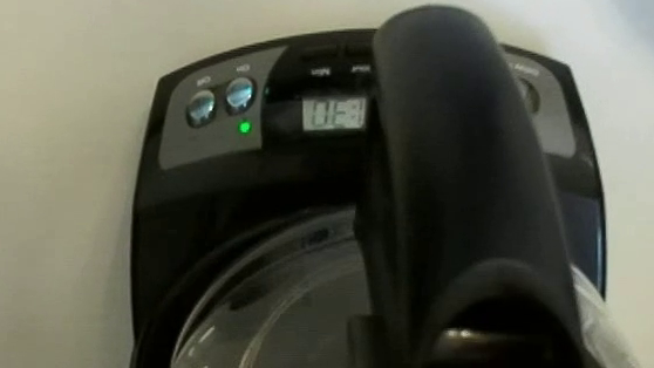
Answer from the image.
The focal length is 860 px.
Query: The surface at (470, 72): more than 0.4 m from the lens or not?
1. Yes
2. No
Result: 2. No
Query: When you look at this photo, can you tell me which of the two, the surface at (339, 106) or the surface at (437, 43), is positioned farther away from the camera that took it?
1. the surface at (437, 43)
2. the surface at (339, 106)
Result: 2. the surface at (339, 106)
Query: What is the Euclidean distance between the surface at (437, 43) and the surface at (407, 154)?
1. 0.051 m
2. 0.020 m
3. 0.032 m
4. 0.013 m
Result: 3. 0.032 m
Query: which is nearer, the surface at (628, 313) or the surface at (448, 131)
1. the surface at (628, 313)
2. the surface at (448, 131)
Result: 2. the surface at (448, 131)
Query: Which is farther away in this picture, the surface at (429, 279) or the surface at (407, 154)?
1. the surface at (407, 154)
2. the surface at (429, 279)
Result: 1. the surface at (407, 154)
